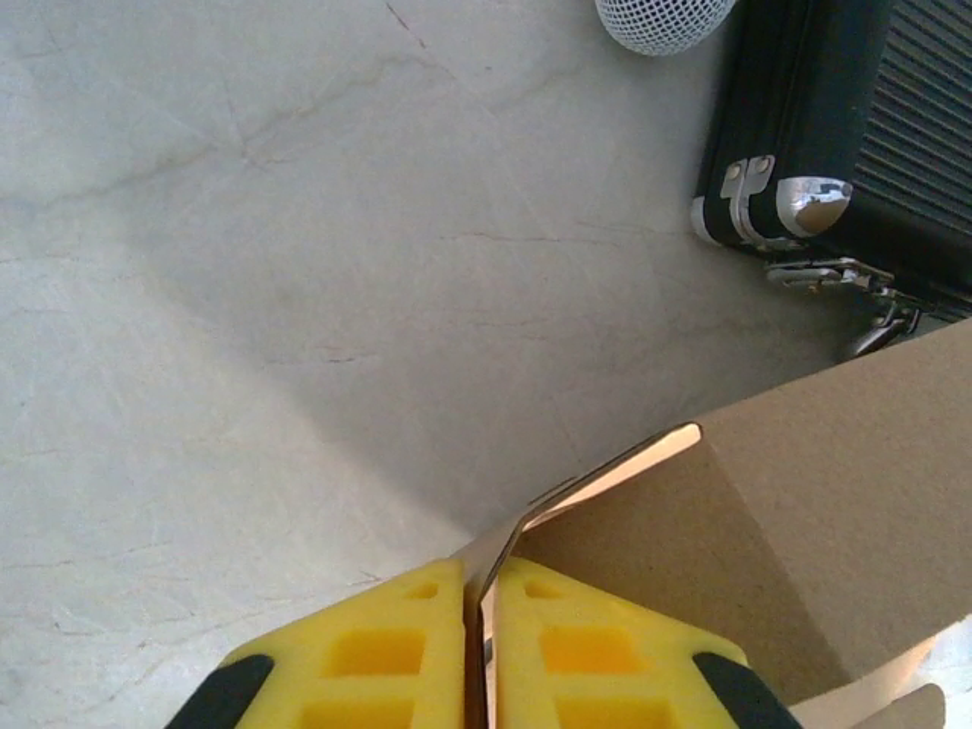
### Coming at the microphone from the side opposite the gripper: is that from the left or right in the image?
Right.

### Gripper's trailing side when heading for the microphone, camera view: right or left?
Left.

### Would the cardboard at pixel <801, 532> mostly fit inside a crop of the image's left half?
No.

